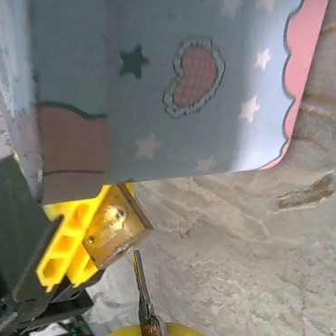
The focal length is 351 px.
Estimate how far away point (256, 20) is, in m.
0.078
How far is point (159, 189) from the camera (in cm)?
19.8
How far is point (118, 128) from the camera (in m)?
0.076
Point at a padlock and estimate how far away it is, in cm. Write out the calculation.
Pixel: (117, 226)
Endpoints: (84, 245), (137, 204)
Apparent size = sqrt((137 - 84)^2 + (245 - 204)^2) = 67 px
Real size: about 3.0 cm
Distance from the camera = focal length * real size / apparent size = 351 * 3.0 / 67 = 15.7 cm
